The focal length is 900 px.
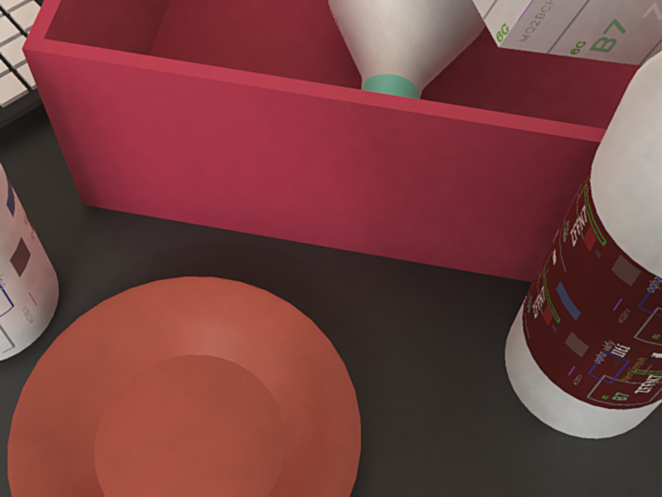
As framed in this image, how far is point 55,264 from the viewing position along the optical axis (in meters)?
0.46

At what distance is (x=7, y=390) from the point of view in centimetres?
42.4

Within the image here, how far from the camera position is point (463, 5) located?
46.1 cm

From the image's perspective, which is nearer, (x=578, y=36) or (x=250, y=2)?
(x=578, y=36)

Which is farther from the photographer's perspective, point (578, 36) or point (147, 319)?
point (147, 319)

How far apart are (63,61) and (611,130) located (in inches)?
8.70

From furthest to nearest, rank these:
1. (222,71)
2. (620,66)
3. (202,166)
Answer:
1. (620,66)
2. (202,166)
3. (222,71)

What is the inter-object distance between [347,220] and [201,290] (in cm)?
7.8

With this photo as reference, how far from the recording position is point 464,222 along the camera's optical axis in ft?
1.39

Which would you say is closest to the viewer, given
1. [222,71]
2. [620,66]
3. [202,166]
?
[222,71]

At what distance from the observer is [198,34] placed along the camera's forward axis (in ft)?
1.75

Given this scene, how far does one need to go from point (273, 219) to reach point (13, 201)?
0.13 m

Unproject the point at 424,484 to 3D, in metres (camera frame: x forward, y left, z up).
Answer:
(0.408, -0.042, -0.107)

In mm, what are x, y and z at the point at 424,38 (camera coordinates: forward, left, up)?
(452, -47, 105)

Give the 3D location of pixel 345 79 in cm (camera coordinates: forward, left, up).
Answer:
(51.9, -0.8, 9.7)

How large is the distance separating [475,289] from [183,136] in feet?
0.54

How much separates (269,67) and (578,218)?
252 mm

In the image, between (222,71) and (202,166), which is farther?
(202,166)

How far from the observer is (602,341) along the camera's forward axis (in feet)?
1.12

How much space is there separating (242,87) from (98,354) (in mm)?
146

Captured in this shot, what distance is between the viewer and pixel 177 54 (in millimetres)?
524

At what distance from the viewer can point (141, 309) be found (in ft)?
1.41

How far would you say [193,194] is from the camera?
1.465ft
